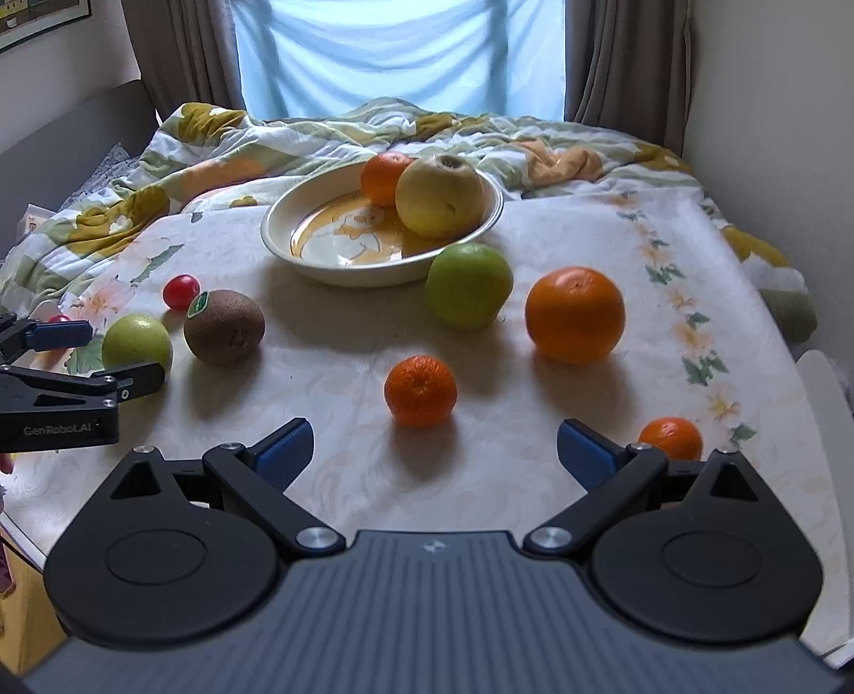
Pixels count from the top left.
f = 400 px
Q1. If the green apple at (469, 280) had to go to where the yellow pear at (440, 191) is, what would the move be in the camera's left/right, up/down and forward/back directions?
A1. left: 1.5 cm / up: 7.2 cm / forward: 5.6 cm

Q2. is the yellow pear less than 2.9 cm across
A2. nope

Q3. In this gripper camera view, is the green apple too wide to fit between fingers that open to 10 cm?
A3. nope

